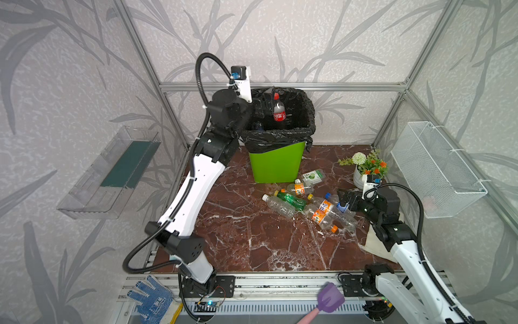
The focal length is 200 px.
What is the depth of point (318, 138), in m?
1.257
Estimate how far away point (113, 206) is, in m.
0.554
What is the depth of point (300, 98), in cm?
94.1
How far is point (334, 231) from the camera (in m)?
0.869
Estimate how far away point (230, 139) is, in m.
0.486
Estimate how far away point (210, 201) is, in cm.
99.0
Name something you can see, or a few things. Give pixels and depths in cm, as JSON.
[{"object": "long clear bottle white cap", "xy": [276, 203], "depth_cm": 92.1}, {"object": "green sprite bottle yellow cap", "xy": [299, 203], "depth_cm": 91.6}, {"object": "clear bottle blue cap", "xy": [334, 209], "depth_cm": 91.5}, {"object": "white pot artificial flowers", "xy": [371, 164], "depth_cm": 95.8}, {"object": "white wire mesh basket", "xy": [434, 184], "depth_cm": 80.7}, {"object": "green plastic trash bin", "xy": [281, 164], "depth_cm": 94.5}]
